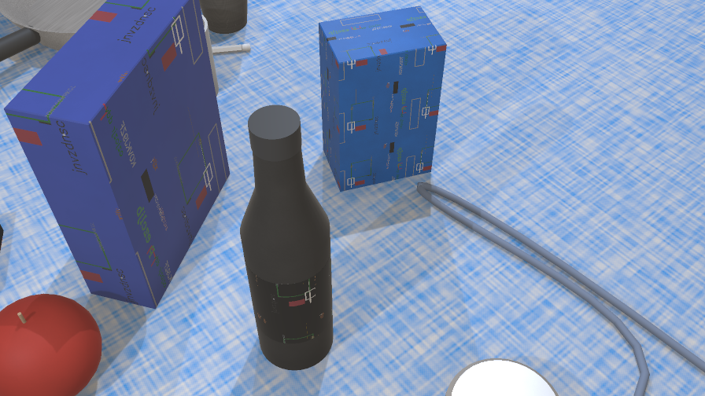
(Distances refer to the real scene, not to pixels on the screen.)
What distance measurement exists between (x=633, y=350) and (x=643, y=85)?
0.36 meters

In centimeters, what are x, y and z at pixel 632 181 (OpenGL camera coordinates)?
(27.8, 1.7, -68.6)

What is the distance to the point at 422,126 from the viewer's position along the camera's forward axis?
2.110 feet

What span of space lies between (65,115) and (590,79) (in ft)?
1.93

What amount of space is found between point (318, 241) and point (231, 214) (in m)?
0.23

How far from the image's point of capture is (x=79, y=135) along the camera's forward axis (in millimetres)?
440

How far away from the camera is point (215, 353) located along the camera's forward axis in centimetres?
55.3

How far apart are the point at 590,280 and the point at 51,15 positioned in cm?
71.7

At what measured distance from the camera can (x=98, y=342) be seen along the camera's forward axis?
513mm

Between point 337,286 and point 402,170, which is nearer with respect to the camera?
point 337,286

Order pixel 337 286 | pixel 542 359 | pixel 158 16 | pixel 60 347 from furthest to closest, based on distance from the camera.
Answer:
pixel 337 286 > pixel 542 359 > pixel 158 16 > pixel 60 347

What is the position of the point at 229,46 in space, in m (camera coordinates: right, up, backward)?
(-0.147, 0.181, -0.825)

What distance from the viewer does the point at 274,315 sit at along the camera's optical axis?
1.602 ft

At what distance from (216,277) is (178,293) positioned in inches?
1.38

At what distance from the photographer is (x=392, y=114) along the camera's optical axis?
620 millimetres

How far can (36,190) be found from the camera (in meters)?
0.67

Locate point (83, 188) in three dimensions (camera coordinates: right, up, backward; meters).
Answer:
(-0.188, 0.006, -0.482)

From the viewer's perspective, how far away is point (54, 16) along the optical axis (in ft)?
2.87

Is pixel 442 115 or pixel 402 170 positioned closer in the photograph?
pixel 402 170

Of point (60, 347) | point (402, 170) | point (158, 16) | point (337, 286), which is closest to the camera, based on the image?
point (60, 347)

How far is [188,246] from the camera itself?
0.62 m

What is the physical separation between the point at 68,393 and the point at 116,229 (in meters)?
0.12
